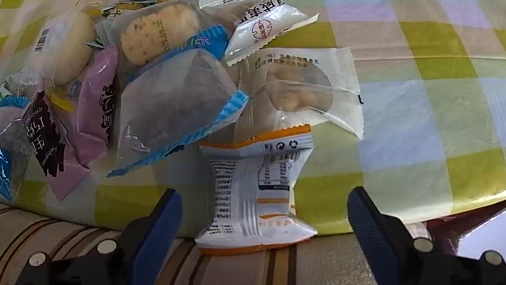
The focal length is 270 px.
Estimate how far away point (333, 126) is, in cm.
15.4
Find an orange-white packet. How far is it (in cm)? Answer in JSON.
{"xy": [256, 174], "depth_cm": 12.2}
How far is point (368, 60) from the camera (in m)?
0.171
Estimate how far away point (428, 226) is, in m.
0.137
